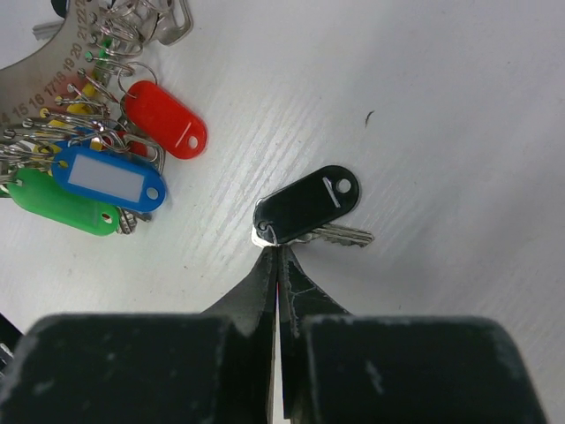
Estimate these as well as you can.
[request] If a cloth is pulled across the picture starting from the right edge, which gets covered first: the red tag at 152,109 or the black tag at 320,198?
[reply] the black tag
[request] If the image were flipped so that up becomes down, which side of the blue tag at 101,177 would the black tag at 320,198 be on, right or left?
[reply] right
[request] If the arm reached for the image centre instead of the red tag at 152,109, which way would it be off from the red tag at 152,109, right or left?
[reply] right
